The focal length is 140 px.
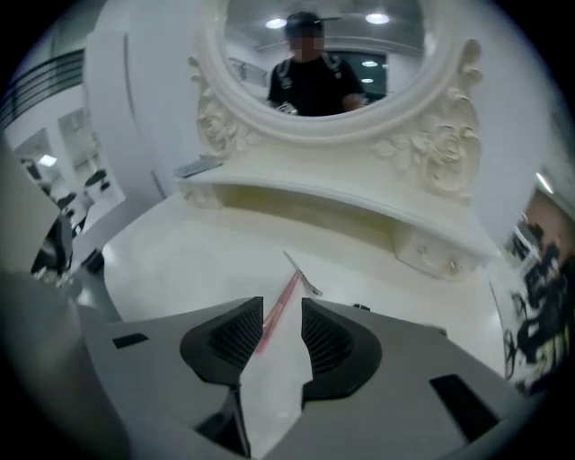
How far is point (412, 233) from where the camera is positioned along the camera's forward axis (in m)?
0.15

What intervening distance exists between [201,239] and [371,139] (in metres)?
0.36

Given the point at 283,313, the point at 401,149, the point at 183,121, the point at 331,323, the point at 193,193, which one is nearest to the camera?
the point at 331,323

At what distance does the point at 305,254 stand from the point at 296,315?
92 mm

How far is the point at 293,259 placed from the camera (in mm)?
202

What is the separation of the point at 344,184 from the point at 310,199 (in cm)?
12.7

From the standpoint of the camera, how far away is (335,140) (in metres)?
0.21

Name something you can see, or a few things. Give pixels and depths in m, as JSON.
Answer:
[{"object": "pink stick", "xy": [286, 297], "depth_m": 0.154}]

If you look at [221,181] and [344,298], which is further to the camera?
[221,181]

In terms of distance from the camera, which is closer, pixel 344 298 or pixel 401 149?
pixel 344 298

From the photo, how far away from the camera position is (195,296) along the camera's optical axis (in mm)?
153

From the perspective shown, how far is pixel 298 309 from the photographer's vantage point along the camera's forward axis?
5.76 inches

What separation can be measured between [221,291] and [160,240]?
0.21 metres

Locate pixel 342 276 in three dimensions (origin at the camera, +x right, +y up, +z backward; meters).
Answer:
(0.080, -0.064, -0.177)

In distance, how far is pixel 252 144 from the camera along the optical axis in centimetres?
28.7

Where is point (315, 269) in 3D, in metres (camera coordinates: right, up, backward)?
(0.043, -0.056, -0.187)

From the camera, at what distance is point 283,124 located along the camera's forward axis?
0.22 meters

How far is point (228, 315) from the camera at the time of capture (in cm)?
6.9
